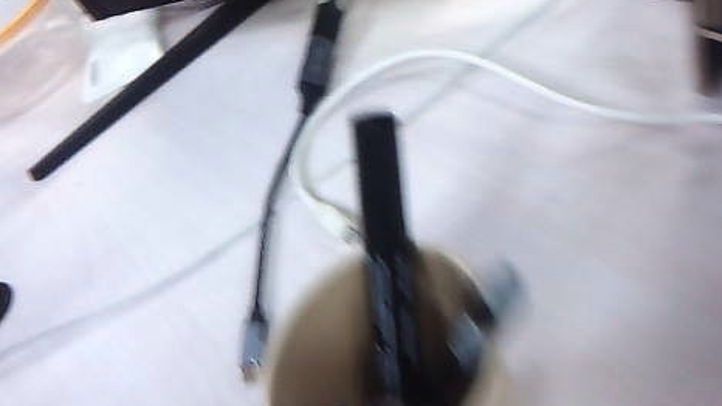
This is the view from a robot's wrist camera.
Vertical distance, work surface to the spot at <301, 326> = 8.9cm
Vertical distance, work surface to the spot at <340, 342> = 7.4cm
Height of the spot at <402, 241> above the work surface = 10.4cm
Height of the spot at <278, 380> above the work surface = 8.9cm
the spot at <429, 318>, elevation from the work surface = 8.4cm
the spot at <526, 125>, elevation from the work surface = 0.0cm
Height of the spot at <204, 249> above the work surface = 0.0cm
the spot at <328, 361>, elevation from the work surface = 7.2cm
